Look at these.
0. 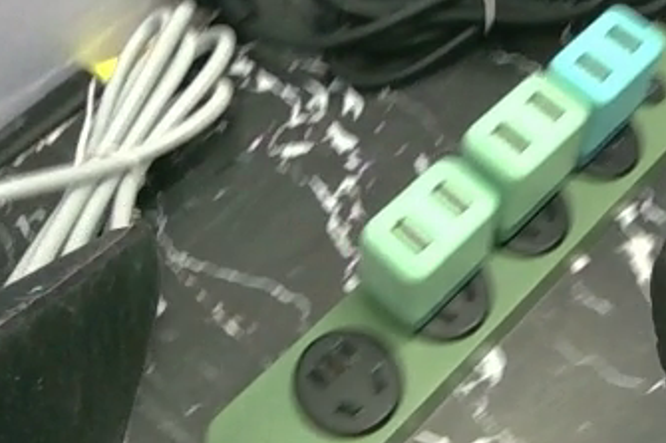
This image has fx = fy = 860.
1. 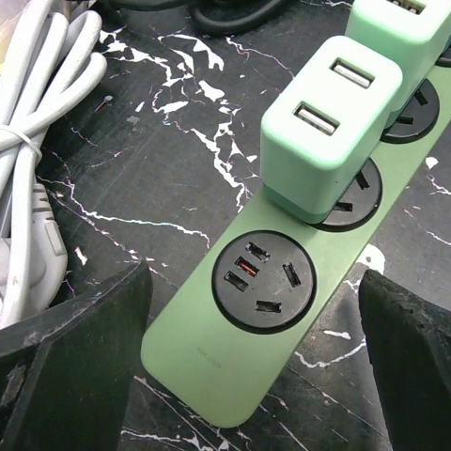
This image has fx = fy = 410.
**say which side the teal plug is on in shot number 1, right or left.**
Right

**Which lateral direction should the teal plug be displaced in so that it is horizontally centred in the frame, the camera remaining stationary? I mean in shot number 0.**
Left

